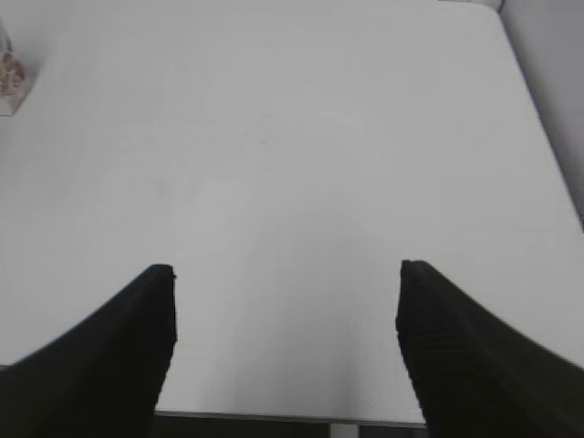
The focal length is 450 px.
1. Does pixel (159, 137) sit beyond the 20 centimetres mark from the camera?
yes
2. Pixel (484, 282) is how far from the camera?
Around 39.1 centimetres.
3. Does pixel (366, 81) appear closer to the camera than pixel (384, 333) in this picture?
no
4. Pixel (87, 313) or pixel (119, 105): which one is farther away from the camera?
Pixel (119, 105), I'd say.
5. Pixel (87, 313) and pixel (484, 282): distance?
Estimated: 32.8 centimetres.
